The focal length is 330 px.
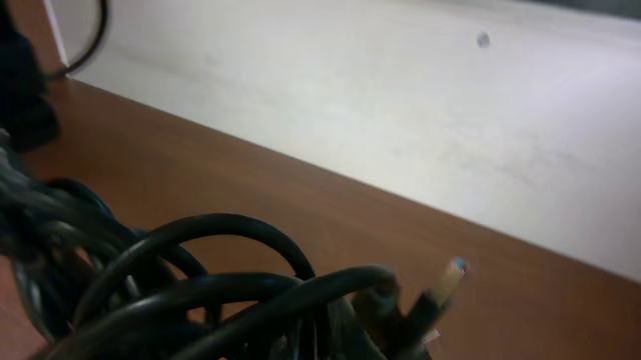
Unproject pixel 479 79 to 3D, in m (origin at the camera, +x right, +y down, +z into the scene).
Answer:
(0.269, -0.165, 0.539)

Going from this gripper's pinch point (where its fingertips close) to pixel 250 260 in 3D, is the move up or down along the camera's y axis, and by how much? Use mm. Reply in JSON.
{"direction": "down", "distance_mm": 94}

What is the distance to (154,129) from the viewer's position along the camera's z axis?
790mm

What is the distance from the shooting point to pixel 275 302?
0.252 feet

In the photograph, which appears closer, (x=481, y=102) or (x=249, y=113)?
(x=481, y=102)

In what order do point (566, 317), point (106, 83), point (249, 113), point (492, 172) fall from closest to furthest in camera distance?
point (566, 317), point (492, 172), point (249, 113), point (106, 83)

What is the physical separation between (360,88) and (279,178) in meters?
0.249

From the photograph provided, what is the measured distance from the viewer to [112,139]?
2.387 ft

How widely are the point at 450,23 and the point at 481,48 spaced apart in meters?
0.064

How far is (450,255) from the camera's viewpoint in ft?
1.909

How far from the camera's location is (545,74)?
49.9 centimetres

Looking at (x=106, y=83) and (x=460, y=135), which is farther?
(x=106, y=83)

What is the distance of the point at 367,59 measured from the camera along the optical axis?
594 millimetres

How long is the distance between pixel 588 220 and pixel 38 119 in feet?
2.484

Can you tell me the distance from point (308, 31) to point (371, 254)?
42.5 centimetres

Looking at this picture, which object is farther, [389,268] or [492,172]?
[492,172]

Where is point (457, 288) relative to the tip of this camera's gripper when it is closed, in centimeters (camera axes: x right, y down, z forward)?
(22.5, 14.3, 42.8)

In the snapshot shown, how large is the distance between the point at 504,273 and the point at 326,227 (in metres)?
0.322

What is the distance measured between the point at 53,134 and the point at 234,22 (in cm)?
58.6

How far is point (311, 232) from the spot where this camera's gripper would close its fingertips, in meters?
0.489

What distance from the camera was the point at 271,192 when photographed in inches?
25.88

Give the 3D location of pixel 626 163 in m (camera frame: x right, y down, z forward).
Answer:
(0.492, -0.024, 0.514)

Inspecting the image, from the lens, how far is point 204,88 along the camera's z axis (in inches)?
30.52

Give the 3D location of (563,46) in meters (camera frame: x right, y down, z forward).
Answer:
(0.362, -0.195, 0.475)

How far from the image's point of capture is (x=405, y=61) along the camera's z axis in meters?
0.569

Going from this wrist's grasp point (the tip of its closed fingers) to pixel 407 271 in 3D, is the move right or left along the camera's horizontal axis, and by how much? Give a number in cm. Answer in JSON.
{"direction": "right", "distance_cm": 14.8}

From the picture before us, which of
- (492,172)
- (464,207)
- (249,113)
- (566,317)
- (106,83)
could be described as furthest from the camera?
(106,83)
